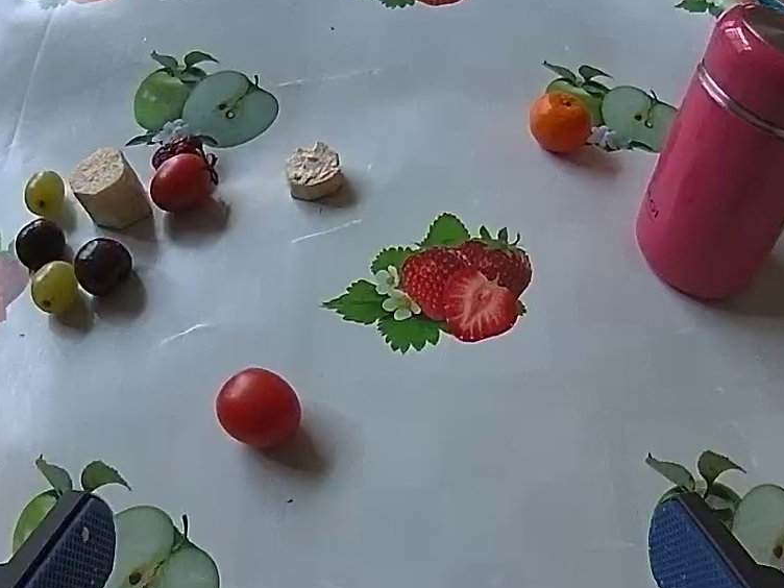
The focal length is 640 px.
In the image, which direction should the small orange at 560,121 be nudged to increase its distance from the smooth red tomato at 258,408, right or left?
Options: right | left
right
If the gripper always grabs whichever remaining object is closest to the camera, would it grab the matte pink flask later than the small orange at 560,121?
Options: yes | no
no
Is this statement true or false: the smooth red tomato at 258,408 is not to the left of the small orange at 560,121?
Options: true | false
false
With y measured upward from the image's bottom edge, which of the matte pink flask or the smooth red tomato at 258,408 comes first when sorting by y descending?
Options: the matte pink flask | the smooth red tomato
the matte pink flask
